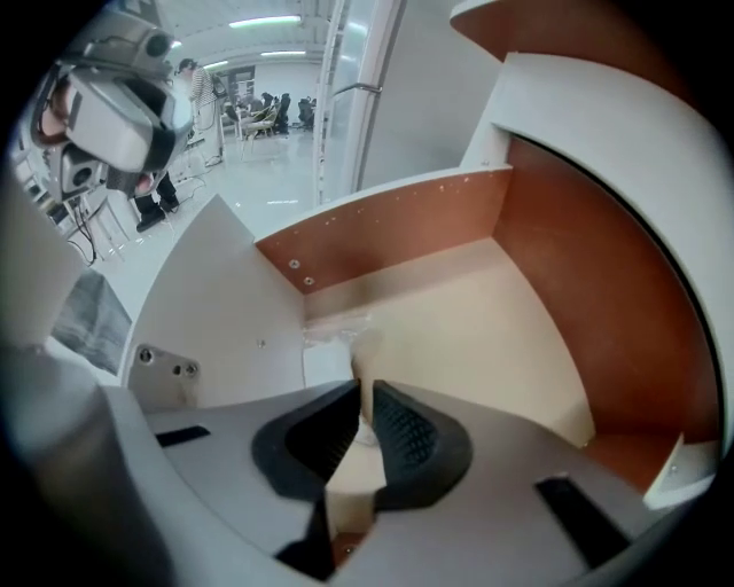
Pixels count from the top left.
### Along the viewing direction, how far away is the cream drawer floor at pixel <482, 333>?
0.152 m

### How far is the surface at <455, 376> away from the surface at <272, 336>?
0.169 m

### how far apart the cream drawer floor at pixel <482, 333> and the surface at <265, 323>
0.203 m

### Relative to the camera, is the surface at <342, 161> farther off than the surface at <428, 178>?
yes

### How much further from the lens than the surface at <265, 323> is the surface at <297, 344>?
0.036 m

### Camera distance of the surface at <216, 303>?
0.092 m

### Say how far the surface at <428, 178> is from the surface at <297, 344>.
0.204 m

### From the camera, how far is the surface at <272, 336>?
0.138 m

